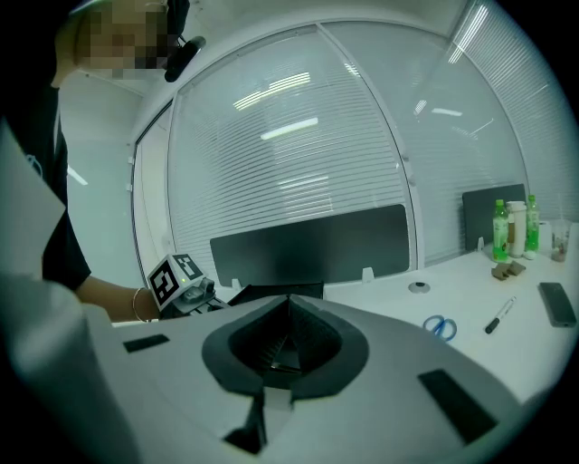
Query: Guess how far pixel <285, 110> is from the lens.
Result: roughly 48.8 centimeters
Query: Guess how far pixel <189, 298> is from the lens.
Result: roughly 16.6 centimeters
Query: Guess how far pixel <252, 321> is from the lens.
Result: roughly 6.5 centimeters
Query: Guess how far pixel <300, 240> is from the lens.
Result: roughly 47.6 centimeters
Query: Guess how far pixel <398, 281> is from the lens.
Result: roughly 36.7 centimeters
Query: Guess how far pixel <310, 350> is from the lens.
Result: roughly 7.1 centimeters
